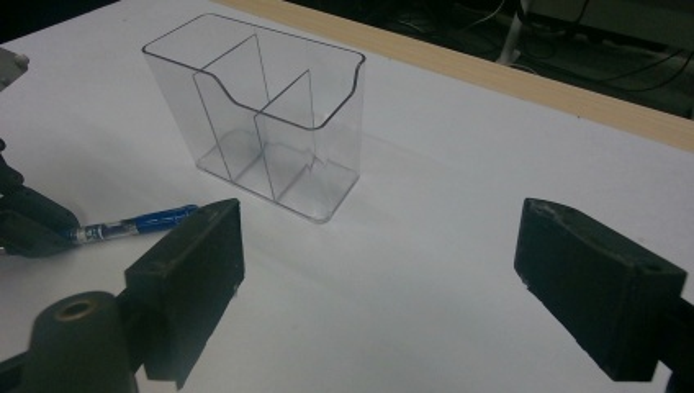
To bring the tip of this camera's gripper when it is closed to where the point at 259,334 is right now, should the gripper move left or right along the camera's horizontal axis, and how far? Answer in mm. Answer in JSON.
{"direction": "left", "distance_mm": 59}

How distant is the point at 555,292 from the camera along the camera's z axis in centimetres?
8.2

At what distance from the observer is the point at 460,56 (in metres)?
0.447

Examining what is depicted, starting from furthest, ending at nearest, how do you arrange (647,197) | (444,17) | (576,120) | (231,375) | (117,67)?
(444,17) > (117,67) > (576,120) > (647,197) > (231,375)

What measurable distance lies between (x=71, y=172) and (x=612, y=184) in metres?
0.436

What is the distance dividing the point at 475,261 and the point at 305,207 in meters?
0.120

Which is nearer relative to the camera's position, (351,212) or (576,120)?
(351,212)

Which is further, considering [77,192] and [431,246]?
[77,192]

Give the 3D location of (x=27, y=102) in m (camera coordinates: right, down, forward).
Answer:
(-0.319, -0.093, 0.353)

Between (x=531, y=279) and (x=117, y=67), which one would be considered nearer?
(x=531, y=279)

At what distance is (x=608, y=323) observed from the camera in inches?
2.68

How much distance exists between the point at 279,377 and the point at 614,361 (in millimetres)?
164

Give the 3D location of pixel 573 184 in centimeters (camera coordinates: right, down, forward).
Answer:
(17.9, -0.9, 27.8)

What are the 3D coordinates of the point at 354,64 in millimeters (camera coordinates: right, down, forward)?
(5, -81, 219)

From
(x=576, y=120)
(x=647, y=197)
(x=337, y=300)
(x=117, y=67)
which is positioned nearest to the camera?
(x=337, y=300)

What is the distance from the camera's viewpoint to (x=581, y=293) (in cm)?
7.4

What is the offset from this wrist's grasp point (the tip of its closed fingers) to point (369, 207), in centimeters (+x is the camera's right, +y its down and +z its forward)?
(0.8, 0.2, 15.2)

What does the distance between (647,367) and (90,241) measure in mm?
287

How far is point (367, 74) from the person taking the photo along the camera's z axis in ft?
1.259

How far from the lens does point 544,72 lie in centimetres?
150.7

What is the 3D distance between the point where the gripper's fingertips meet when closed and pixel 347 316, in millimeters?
119

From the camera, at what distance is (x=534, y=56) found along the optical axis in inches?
62.74

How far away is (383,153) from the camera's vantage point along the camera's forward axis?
0.996 feet

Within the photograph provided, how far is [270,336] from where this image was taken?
204 millimetres

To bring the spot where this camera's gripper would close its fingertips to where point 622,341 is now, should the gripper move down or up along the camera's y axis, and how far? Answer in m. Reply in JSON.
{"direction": "down", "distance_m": 0.020}

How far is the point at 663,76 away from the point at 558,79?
0.439 meters
